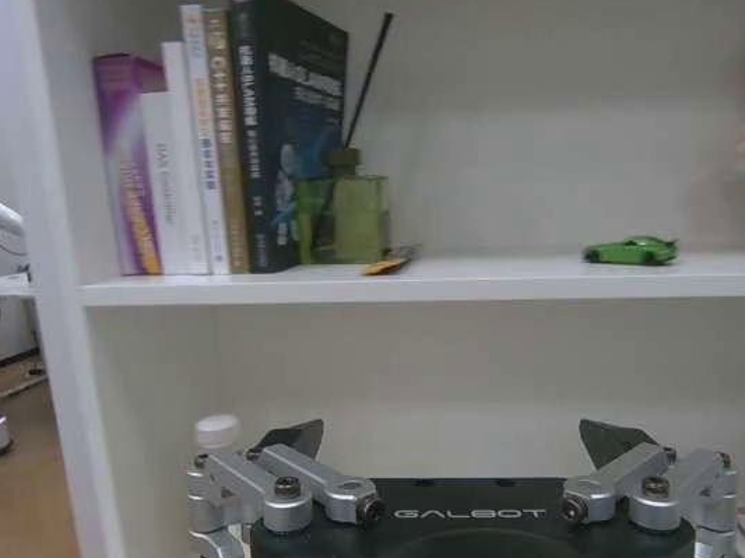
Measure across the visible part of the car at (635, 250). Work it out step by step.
Physical size ≈ 7.8 cm
Edge pixels: (586, 248), (677, 252)
Size in pixels = √((677 - 586)² + (252 - 248)²) = 91 px
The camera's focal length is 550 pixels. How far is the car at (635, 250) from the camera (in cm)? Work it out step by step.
Distance from the camera = focal length × physical size / size in pixels = 550 × 7.8 / 91 = 47.1 cm
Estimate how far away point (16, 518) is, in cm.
208.0
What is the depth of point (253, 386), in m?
0.75
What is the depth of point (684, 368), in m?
0.69
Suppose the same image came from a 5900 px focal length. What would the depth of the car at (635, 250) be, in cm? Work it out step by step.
Distance from the camera = focal length × physical size / size in pixels = 5900 × 7.8 / 91 = 505.7 cm
